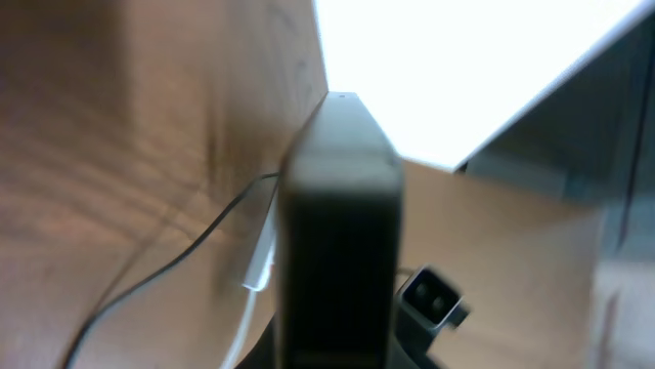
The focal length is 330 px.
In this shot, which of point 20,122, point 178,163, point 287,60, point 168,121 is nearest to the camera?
point 20,122

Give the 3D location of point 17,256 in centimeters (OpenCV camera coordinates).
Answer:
(-15.1, 3.5, 15.9)

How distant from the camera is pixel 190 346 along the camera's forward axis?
1.310 ft

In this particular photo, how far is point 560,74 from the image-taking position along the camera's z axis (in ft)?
1.517

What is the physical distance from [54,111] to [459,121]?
67.1 cm

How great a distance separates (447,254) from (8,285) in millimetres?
898

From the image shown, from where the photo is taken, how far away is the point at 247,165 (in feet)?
1.329

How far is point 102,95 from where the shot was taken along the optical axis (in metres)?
0.178

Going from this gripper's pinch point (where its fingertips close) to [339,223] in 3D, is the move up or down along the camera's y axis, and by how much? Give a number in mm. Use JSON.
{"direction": "up", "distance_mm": 28}

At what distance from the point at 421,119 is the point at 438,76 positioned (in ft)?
0.589

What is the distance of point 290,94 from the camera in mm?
483

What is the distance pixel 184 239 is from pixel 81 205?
0.131m

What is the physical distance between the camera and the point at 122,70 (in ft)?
0.609

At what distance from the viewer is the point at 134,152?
0.702 ft

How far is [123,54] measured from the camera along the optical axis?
0.599ft

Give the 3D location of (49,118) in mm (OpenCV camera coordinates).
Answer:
(-131, -31, 154)

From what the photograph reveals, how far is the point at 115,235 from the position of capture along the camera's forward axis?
0.219 metres

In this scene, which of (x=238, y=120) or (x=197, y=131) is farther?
(x=238, y=120)

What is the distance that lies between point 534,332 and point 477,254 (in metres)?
0.234

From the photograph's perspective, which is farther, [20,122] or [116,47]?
[116,47]

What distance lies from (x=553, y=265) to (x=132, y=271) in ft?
3.185

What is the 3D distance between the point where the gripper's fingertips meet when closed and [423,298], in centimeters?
22.3

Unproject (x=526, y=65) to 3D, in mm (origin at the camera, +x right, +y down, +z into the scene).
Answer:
(276, -169, 464)

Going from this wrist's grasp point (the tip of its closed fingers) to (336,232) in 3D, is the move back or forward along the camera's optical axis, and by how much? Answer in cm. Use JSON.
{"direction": "back", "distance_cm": 4.6}

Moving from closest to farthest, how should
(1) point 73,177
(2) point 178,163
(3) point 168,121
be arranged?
(1) point 73,177 → (3) point 168,121 → (2) point 178,163

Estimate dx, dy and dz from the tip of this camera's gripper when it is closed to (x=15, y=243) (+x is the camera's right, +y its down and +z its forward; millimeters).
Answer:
(-148, -6, 61)
